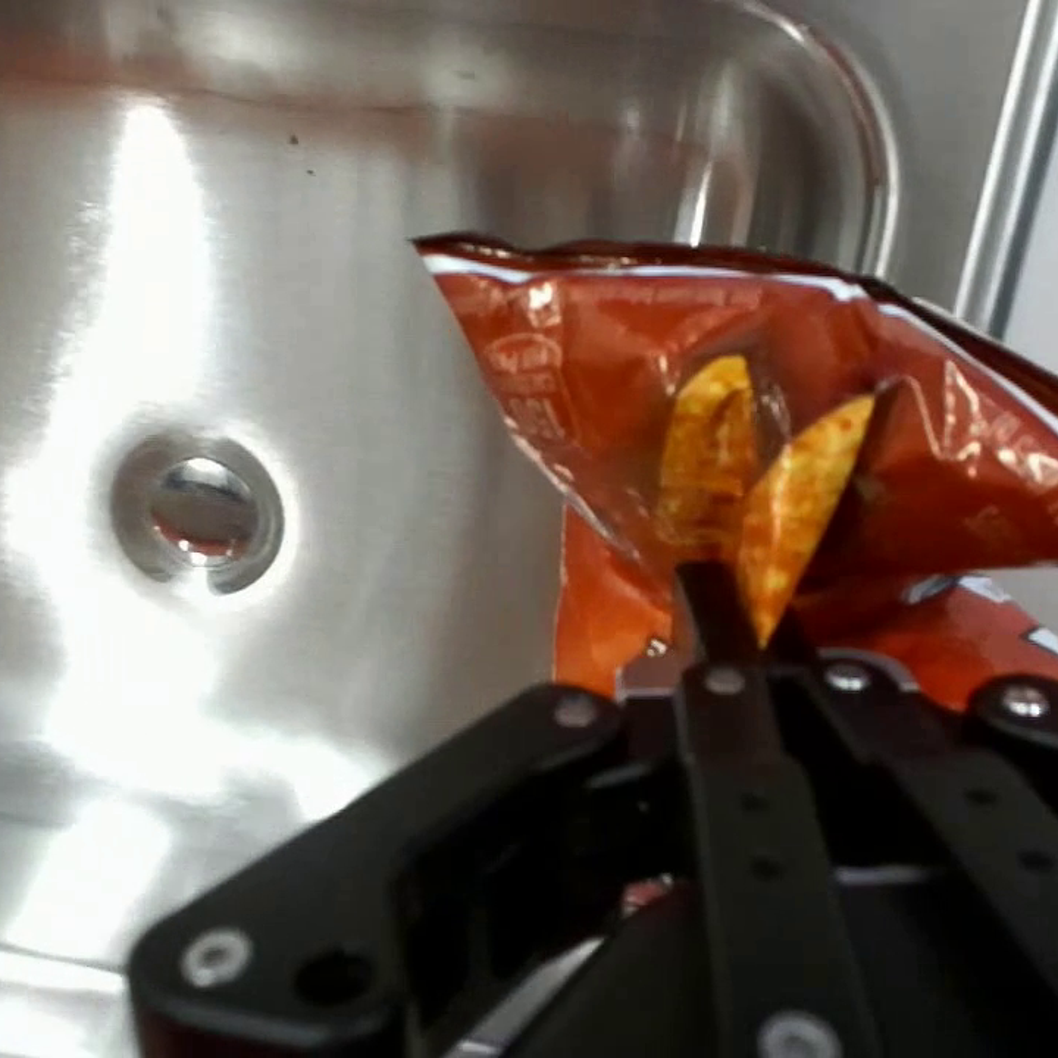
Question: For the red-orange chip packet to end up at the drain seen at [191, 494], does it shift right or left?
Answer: Left

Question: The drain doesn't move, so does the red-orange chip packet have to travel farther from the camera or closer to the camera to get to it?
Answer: Farther

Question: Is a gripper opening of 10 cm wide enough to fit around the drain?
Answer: Yep

